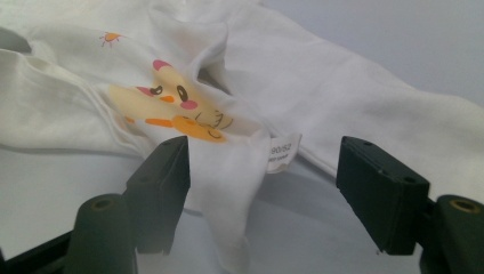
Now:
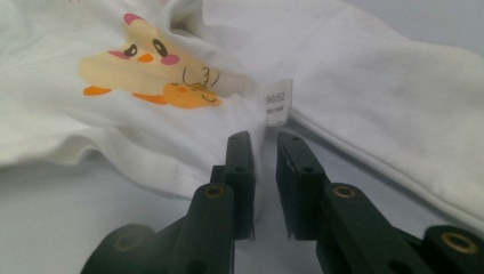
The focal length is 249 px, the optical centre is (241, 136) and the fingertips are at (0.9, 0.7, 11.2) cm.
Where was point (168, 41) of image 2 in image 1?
[192, 89]
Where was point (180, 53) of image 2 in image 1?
[200, 100]
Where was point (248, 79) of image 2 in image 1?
[260, 126]
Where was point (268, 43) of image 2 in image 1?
[283, 88]
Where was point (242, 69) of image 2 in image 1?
[257, 117]
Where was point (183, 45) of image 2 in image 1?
[206, 93]
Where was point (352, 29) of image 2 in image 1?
[359, 77]
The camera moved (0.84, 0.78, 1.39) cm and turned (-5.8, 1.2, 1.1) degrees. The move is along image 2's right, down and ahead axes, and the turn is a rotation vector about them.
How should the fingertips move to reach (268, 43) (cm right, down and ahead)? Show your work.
Match in image 1: (283, 88)
Lens distortion: small
Corrected for the turn = (283, 88) rotated by (5.8, -1.2, -1.1) degrees = (277, 61)
Disparity in y = 61 - 43 = 18 px
Pixels from centre = 61 - 136 = -75 px
Depth = (focal length * move down - pixels from centre * move ahead) / disparity = (249 * 0.78 - (-75) * 1.39) / 18 = (194.22 - (-104.25)) / 18 = 298.47 / 18 = 16.6 cm
Right of the camera = (x - centre x) * depth / focal length = (268 - 241) * 16.6 / 249 = 1.8 cm
Down from the camera = (y - centre y) * depth / focal length = (43 - 136) * 16.6 / 249 = -6.2 cm
From the fingertips = (right, down, depth) - fingertips = (1.8, -6.2, 16.6) - (0.9, 0.7, 11.2) = (0.9, -6.9, 5.4) cm
Would closing now pinch that exact spot? no
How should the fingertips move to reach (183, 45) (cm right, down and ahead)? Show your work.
Match in image 1: (206, 93)
Lens distortion: small
Corrected for the turn = (206, 93) rotated by (5.8, -1.2, -1.1) degrees = (199, 67)
Disparity in y = 67 - 45 = 22 px
Pixels from centre = 67 - 136 = -69 px
Depth = (focal length * move down - pixels from centre * move ahead) / disparity = (249 * 0.78 - (-69) * 1.39) / 22 = (194.22 - (-95.91)) / 22 = 290.13 / 22 = 13.2 cm
Right of the camera = (x - centre x) * depth / focal length = (183 - 241) * 13.2 / 249 = -3.1 cm
Down from the camera = (y - centre y) * depth / focal length = (45 - 136) * 13.2 / 249 = -4.8 cm
From the fingertips = (right, down, depth) - fingertips = (-3.1, -4.8, 13.2) - (0.9, 0.7, 11.2) = (-4.0, -5.5, 2.0) cm
Would closing now pinch that exact spot? no
